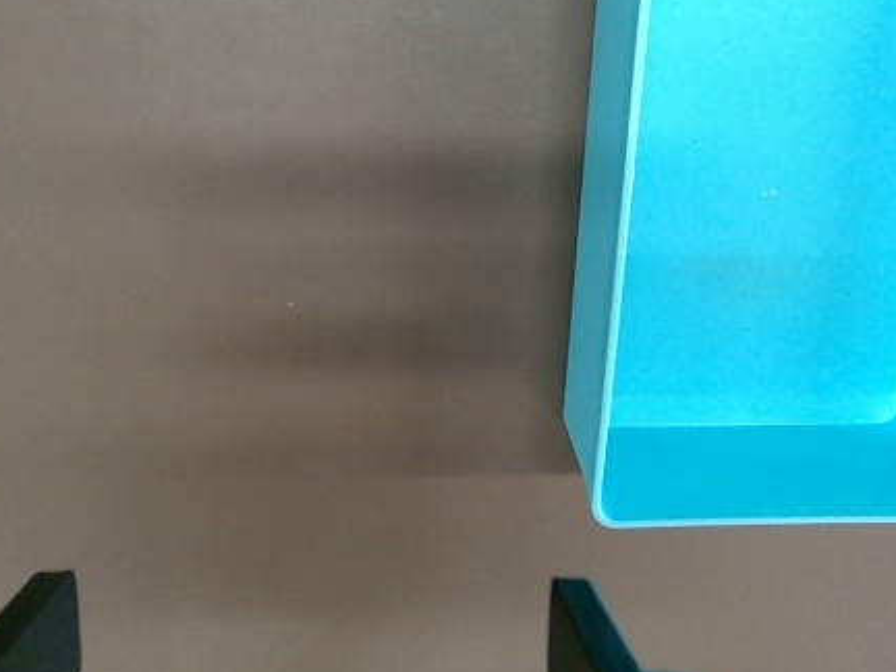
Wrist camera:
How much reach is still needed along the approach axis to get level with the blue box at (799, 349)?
Around 34.3 centimeters.
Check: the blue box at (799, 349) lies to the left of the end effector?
No.
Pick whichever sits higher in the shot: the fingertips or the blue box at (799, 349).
The blue box at (799, 349).
